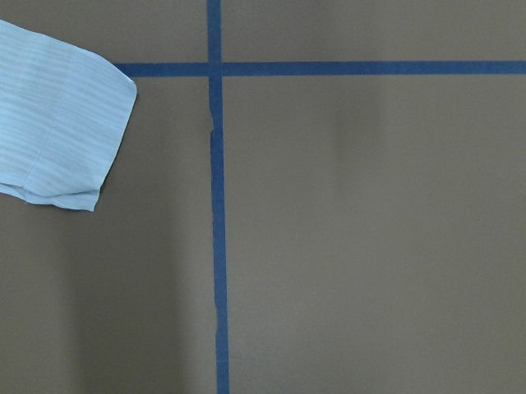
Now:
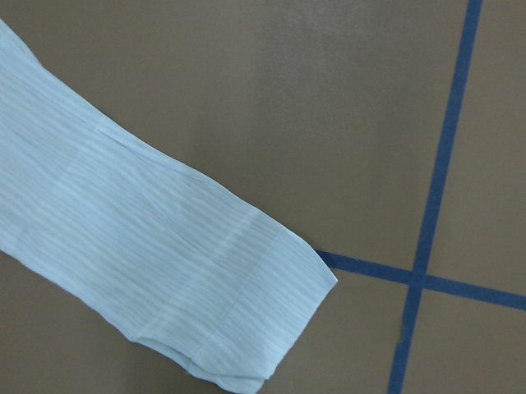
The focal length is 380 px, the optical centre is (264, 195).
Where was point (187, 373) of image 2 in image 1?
[26, 202]
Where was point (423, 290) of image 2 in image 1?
[222, 77]
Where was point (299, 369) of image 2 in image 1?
[128, 176]
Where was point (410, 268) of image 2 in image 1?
[206, 60]
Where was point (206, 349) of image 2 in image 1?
[34, 176]
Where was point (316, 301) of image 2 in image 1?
[125, 111]
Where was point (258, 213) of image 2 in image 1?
[47, 40]
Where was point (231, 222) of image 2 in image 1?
[24, 54]
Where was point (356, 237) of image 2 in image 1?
[148, 42]
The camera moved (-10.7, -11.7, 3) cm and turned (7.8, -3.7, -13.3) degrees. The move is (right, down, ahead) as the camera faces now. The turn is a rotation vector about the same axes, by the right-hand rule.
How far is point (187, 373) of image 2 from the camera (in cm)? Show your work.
Same point in image 1: (26, 202)
Lens distortion: small
Without the rotation = (26, 202) rotated by (-7.8, 3.7, 13.3) degrees = (57, 202)
Parallax in y = 202 − 373 = -171 px
Pixels from centre = 202 − 195 = 7 px
Depth = (focal length × move down − pixels from centre × move ahead) ÷ parallax = (380 × (-11.7) − 7 × 3) ÷ (-171) = (-4446 − 21) ÷ (-171) = -4467 ÷ (-171) = 26.1 cm
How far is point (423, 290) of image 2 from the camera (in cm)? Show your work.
Same point in image 1: (222, 77)
Lens distortion: small
Without the rotation = (222, 77) rotated by (-7.8, 3.7, 13.3) degrees = (269, 128)
Parallax in y = 128 − 290 = -162 px
Pixels from centre = 128 − 195 = -67 px
Depth = (focal length × move down − pixels from centre × move ahead) ÷ parallax = (380 × (-11.7) − (-67) × 3) ÷ (-162) = (-4446 − (-201)) ÷ (-162) = -4245 ÷ (-162) = 26.2 cm
